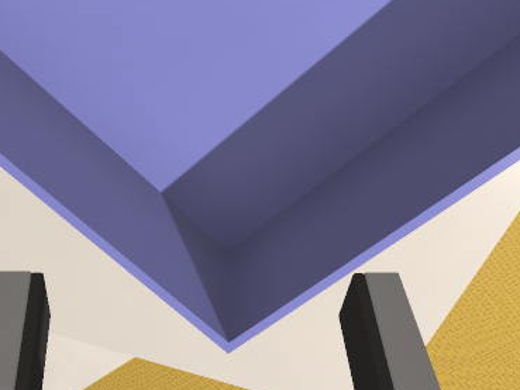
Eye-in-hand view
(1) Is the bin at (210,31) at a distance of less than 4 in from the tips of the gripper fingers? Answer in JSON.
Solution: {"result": false}
